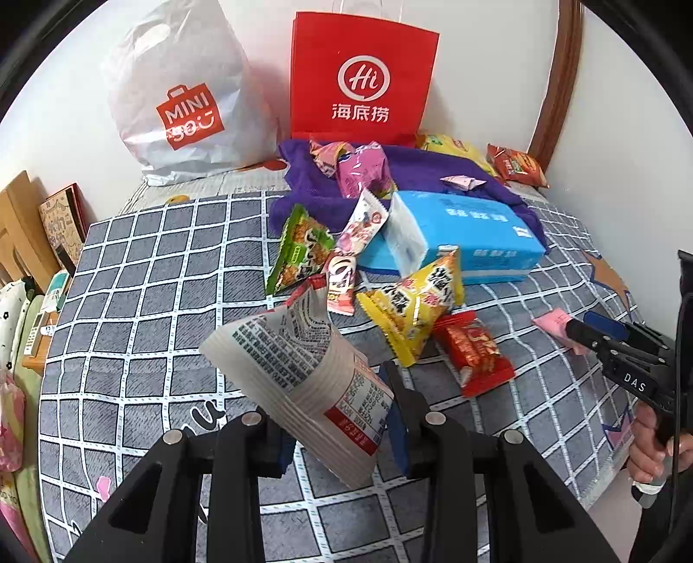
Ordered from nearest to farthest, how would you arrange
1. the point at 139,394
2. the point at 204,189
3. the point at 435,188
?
the point at 139,394 → the point at 204,189 → the point at 435,188

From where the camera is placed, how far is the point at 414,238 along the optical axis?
212 mm

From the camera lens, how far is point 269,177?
0.354 m

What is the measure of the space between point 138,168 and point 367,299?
1.969 ft

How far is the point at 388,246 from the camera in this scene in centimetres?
26.9

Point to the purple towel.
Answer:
(428, 173)

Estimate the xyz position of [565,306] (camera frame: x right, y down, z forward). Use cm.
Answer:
(27.7, 0.7, 24.5)

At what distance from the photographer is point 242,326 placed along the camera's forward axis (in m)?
0.069

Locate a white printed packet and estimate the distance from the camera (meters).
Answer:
(303, 368), 0.075 meters

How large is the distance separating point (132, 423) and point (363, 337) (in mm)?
186

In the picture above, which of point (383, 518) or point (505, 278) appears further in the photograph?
point (505, 278)

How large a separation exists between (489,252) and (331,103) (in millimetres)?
339

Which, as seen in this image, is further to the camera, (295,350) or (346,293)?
(346,293)

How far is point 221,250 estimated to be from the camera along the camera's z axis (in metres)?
0.241

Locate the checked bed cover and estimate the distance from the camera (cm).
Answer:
(143, 277), 21.3 cm

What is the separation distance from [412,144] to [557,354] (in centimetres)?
41.5

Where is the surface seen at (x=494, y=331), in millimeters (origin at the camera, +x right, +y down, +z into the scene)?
(137, 28, 211)

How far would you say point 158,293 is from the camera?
0.202 m

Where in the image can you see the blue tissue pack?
(467, 230)

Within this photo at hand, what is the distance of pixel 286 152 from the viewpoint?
355 millimetres

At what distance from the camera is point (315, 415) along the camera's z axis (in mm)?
73
